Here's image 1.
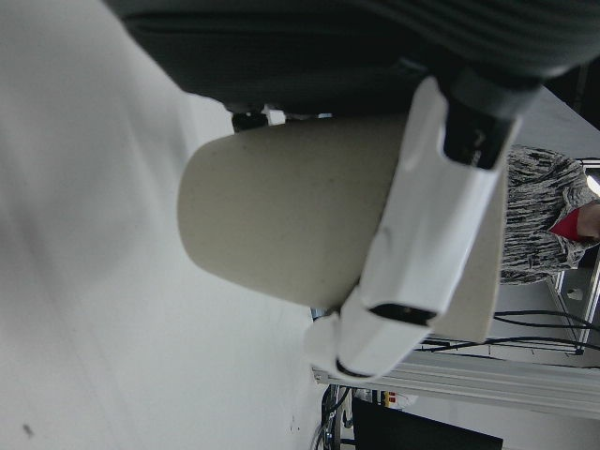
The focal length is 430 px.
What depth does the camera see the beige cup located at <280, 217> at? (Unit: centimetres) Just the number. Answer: 12.1
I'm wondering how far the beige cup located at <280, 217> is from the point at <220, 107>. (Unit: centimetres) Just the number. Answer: 25.8
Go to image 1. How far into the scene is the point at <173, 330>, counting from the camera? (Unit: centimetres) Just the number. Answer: 29.8
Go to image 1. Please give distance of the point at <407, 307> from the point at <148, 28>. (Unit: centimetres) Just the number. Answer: 7.8
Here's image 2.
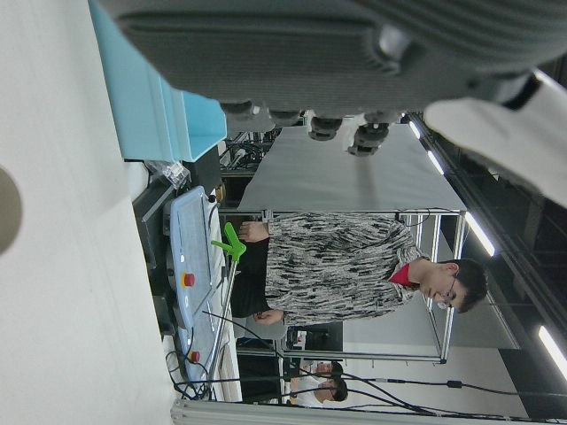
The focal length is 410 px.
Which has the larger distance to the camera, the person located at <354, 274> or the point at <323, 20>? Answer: person located at <354, 274>
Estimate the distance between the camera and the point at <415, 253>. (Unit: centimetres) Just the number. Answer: 173.1
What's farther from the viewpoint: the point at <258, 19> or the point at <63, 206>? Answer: point at <63, 206>
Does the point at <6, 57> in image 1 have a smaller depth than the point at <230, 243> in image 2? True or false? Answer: true
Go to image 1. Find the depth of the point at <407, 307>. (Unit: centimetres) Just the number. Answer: 9.3
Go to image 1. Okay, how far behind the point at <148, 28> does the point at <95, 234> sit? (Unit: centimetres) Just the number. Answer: 13.8
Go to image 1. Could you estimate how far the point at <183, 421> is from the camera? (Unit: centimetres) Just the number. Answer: 31.4
